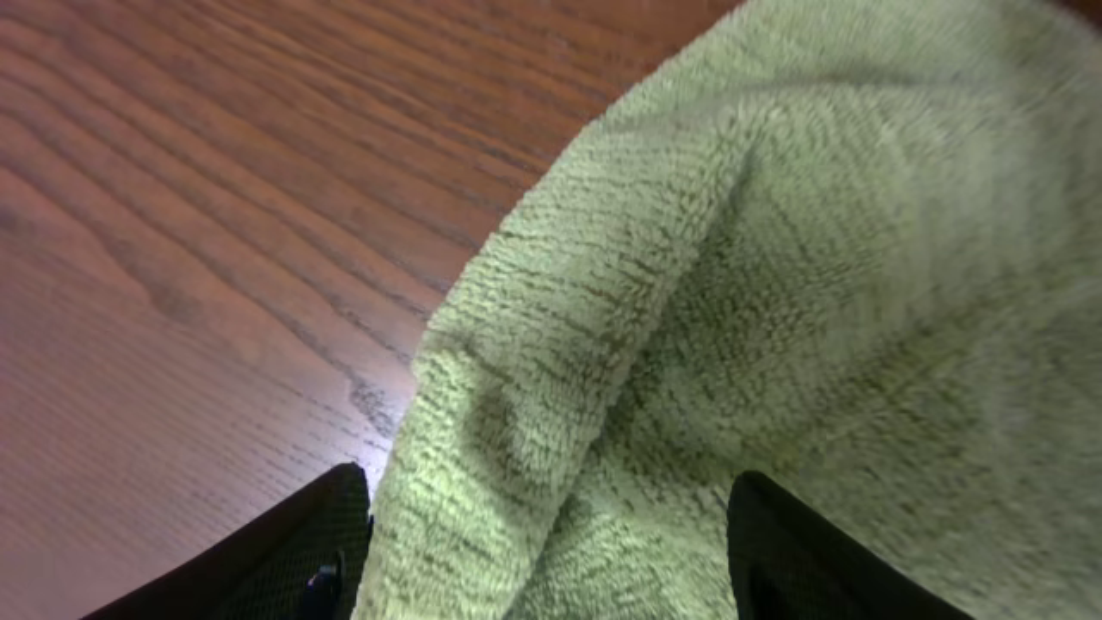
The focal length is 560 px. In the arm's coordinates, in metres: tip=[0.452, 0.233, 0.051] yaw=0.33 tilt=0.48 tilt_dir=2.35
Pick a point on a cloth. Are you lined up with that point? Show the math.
Cloth: at (779, 291)
Spot straight below the gripper: (568, 475)
Offset right in the image ≈ 0.045 m
Offset up in the image ≈ 0.039 m
Image right, in the arm's axes = (cos(yaw), sin(yaw)) = (cos(0.33), sin(0.33)) = (0.946, 0.324)
Image up, in the arm's axes = (-sin(yaw), cos(yaw)) = (-0.324, 0.946)
Move = offset right × image right + offset up × image up = 0.045 × (0.946, 0.324) + 0.039 × (-0.324, 0.946) = (0.030, 0.051) m
New position = tip + move = (0.452, 0.233) + (0.030, 0.051) = (0.482, 0.284) m
Distance to move = √(0.030² + 0.051²) = 0.059 m
Lined up (within 0.02 m)? 0.059 ≥ 0.02, so no
